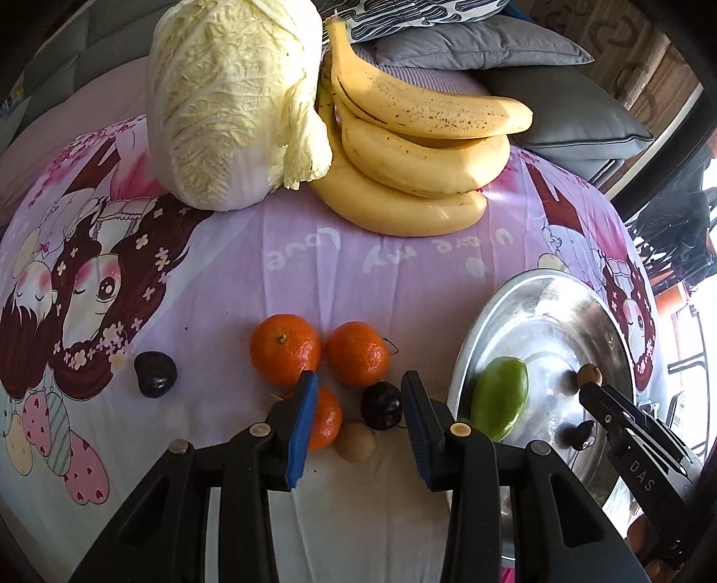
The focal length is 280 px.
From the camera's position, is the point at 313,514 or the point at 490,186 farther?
the point at 490,186

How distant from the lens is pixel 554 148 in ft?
0.98

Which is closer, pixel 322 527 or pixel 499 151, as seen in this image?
pixel 322 527

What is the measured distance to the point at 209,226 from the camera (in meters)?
0.18

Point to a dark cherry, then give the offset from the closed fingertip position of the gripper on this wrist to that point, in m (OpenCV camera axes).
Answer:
[381, 406], offset (0.013, 0.018, 0.011)

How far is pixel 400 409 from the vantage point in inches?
5.73

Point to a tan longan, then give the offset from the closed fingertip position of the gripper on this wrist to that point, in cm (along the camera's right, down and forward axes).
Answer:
[356, 442], offset (0.0, 3.7, 0.4)

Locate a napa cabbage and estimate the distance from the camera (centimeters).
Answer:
[233, 99], 8.8 centimeters

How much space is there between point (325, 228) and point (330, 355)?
9.8 cm

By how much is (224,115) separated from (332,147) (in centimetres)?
8.4

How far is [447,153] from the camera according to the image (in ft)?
0.55

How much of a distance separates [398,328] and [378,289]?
0.03 m

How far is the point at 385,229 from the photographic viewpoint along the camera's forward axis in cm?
19.6

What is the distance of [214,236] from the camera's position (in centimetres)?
18.1

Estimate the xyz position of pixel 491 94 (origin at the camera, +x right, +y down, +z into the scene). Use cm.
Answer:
(25.6, -40.6, 35.7)

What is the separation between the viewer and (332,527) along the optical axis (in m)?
0.13

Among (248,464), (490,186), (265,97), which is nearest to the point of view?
(248,464)

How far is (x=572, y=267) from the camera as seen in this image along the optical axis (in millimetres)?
227

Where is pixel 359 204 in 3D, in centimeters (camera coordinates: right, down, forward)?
(0.2, -7.2, 18.1)

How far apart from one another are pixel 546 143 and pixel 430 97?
12.89 inches
